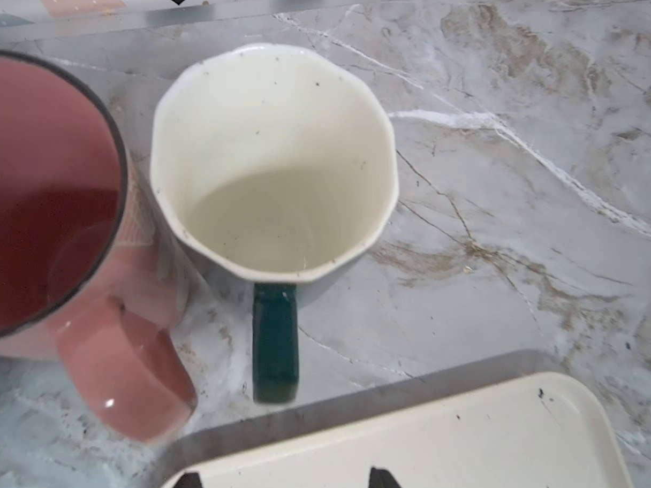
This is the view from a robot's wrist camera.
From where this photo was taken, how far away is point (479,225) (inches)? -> 10.4
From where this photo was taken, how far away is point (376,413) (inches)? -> 8.2
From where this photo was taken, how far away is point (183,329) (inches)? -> 8.0
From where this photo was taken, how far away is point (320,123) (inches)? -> 5.8
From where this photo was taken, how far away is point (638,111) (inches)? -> 12.8
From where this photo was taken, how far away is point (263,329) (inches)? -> 4.6
